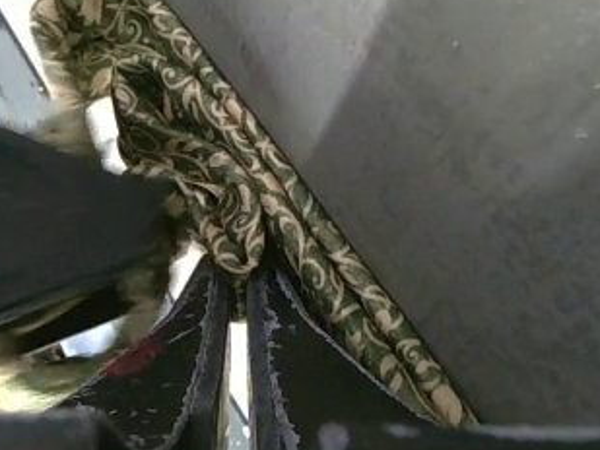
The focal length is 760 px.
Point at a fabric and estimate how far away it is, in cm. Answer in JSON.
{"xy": [103, 28], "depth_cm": 14.4}
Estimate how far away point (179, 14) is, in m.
0.14
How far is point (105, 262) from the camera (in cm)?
10.2
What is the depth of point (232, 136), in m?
0.13
